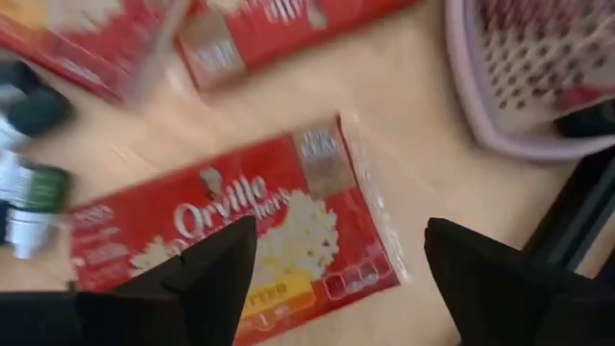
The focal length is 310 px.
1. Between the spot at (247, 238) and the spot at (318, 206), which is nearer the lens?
spot at (247, 238)
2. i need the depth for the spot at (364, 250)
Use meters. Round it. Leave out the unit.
0.17
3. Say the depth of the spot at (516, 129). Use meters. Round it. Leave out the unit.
0.17
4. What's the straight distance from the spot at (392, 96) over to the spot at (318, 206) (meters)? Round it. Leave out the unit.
0.08
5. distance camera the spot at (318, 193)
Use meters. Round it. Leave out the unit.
0.17
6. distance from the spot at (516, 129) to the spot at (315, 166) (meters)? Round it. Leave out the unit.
0.11
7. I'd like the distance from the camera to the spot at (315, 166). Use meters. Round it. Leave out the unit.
0.17
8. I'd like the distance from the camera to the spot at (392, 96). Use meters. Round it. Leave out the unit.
0.18
